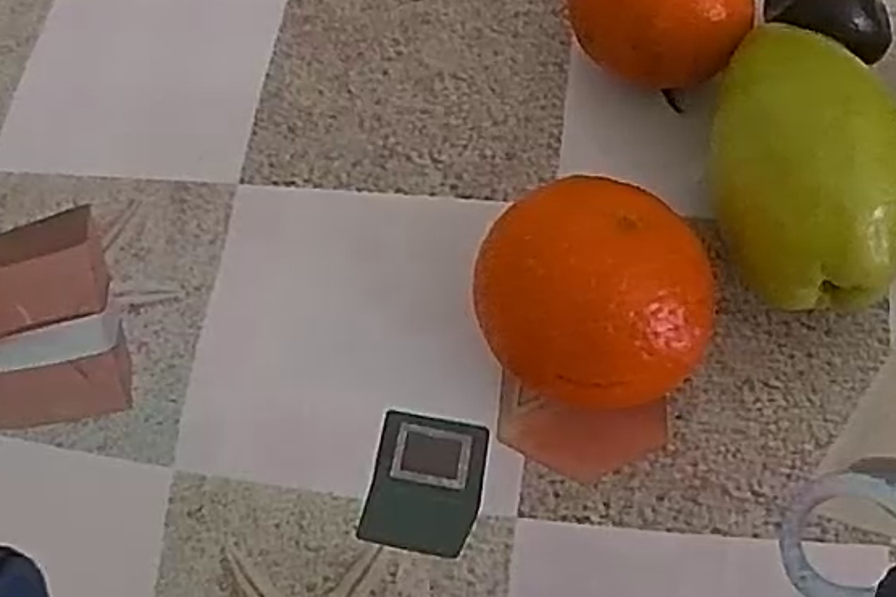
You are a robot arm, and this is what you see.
(1) After the wrist spins the camera 360 degrees about its viewing axis, where does the green mango at (816, 165) appear, right or left?
[a] right
[b] left
Solution: [a] right
(2) If the tangerine at (591, 288) were slid straight toward the green mango at (816, 165), would it move left or right across the image?
[a] right
[b] left
Solution: [a] right
(3) Moving your eyes upward from the bottom of the picture, which do you hit first: the tangerine at (591, 288) or the green mango at (816, 165)?
[a] the green mango
[b] the tangerine
Solution: [b] the tangerine
(4) Is the horizontal gap from the tangerine at (591, 288) to the right edge bigger than half the image width?
[a] no
[b] yes
Solution: [a] no
